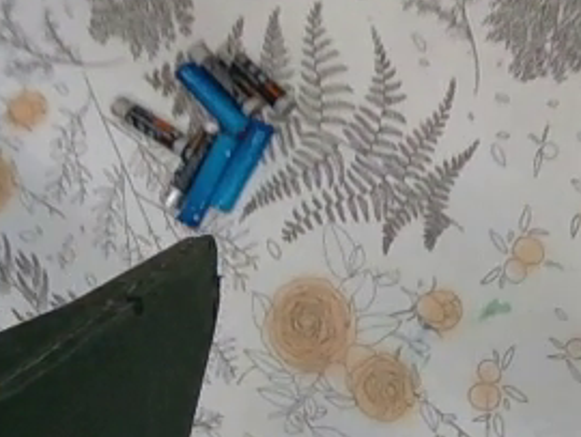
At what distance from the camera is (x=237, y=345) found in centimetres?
38.1

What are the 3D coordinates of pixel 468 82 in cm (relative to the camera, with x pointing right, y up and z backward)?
(7.4, 5.7, -34.6)

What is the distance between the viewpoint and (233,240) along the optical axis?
0.384 metres

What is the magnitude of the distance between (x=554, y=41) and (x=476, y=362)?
135 millimetres

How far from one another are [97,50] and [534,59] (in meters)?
0.205

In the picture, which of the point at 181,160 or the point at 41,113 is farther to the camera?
the point at 41,113

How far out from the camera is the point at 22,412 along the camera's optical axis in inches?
3.56

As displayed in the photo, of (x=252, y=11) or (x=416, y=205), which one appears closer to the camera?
(x=416, y=205)

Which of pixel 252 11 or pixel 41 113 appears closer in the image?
pixel 252 11

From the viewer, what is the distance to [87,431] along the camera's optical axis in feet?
0.344

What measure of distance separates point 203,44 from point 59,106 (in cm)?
7.9

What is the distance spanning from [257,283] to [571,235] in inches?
5.37

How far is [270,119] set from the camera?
379 millimetres

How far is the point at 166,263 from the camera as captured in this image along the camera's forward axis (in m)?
0.134

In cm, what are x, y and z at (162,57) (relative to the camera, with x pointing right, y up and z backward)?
(-5.7, 7.5, -40.1)

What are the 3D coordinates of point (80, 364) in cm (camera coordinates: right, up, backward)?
(-2.3, -1.6, -10.3)

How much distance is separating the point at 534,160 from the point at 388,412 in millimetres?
120

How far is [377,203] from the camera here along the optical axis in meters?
0.359

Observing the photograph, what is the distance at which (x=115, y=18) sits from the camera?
1.352 feet

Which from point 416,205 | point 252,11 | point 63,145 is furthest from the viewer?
point 63,145

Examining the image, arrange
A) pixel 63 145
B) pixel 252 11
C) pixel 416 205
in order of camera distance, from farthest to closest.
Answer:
pixel 63 145 → pixel 252 11 → pixel 416 205

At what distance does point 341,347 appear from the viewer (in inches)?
14.27

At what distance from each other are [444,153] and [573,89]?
60 mm
